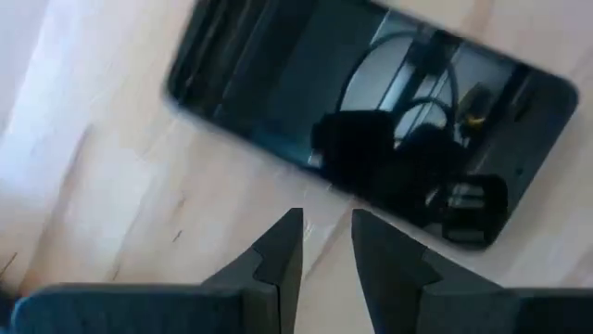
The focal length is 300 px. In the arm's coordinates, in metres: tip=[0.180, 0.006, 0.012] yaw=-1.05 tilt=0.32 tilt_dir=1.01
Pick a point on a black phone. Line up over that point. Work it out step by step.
Black phone: at (409, 114)
Where the gripper would land: (332, 203)
Offset right in the image ≈ 0.033 m
Offset up in the image ≈ 0.041 m
Image right, in the arm's axes = (cos(yaw), sin(yaw)) = (cos(-1.05), sin(-1.05)) = (0.498, -0.867)
Image up, in the arm's axes = (-sin(yaw), cos(yaw)) = (0.867, 0.498)
Move = offset right · image right + offset up · image up = 0.033 · (0.498, -0.867) + 0.041 · (0.867, 0.498) = (0.052, -0.008) m
New position = tip + move = (0.180, 0.006) + (0.052, -0.008) = (0.232, -0.002) m
Distance to move = √(0.052² + (-0.008)²) = 0.053 m
Already lined up (within 0.02 m)? 0.053 ≥ 0.02, so no
